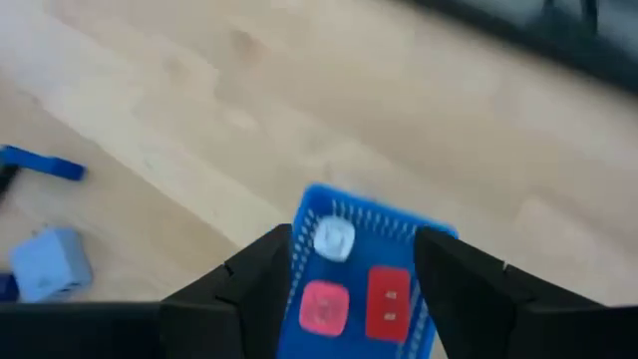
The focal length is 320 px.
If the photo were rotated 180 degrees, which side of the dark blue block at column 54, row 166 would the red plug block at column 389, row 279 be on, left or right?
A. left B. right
A.
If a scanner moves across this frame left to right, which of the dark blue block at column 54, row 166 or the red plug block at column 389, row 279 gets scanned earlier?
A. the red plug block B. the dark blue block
B.
